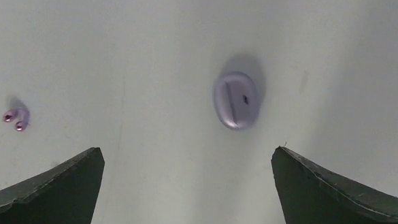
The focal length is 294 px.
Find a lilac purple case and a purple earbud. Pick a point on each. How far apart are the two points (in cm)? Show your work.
Lilac purple case: at (236, 100), depth ≈ 31.6 cm
Purple earbud: at (19, 125), depth ≈ 36.1 cm
Difference across the image ≈ 26.3 cm
Depth difference = 36.1 - 31.6 = 4.5 cm
Distance = √(difference across the image² + depth difference²) = √(26.3² + 4.5²) = 26.7 cm
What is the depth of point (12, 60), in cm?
36.0
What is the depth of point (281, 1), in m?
0.324
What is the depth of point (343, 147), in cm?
33.2
